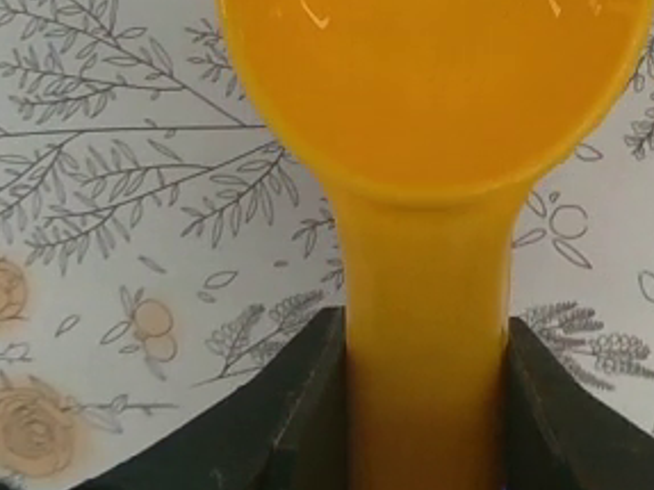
Looking at this photo, what's the depth of the spot at pixel 554,17 (cm)?
10.6 centimetres
Camera-to-spot at pixel 381,415 range (cm)?
12.4 centimetres
What depth would a depth sensor at the camera report for the spot at pixel 639,475 (cm)?
8.0 centimetres
which one closer to camera, the spot at pixel 174,203 or the spot at pixel 399,381?
the spot at pixel 399,381
Estimate the camera's range to the spot at pixel 105,217. In cm, please.
22.9 centimetres
Under 30 centimetres from the camera, the spot at pixel 563,110? Answer yes or no.
yes
